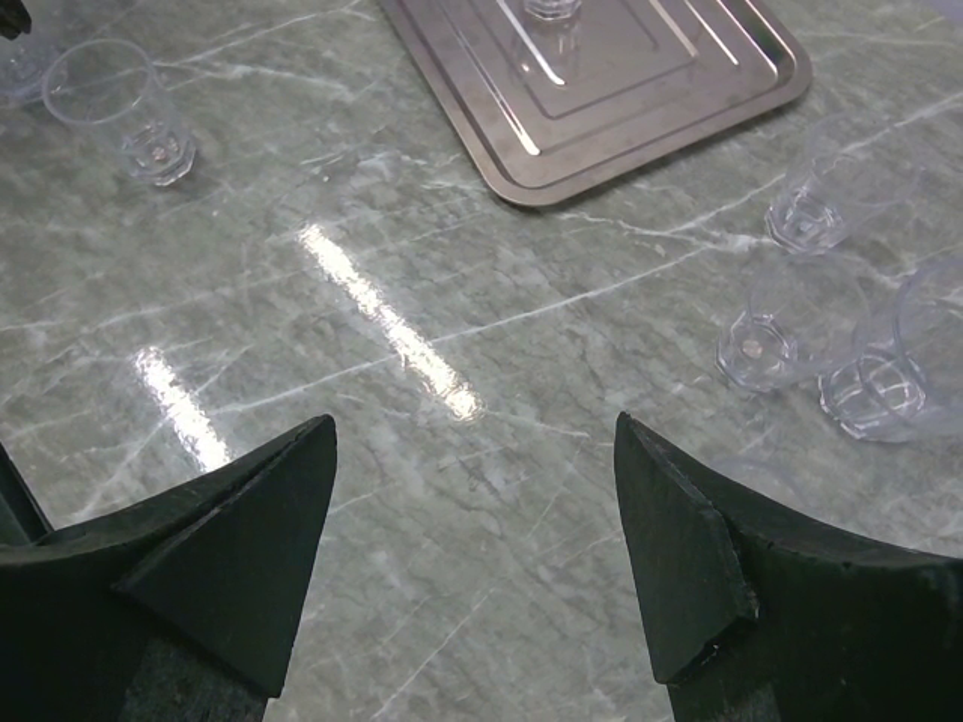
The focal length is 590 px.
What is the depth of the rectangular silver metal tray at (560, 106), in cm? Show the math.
Real size ~ 24.3 cm
Edges: (441, 103), (784, 103)
Apparent size = 784 - 441 = 343 px
Distance from the camera = focal length * real size / apparent size = 590 * 24.3 / 343 = 41.8 cm
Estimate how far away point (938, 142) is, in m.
0.417
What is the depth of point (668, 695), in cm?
10.1
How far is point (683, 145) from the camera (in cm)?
40.4
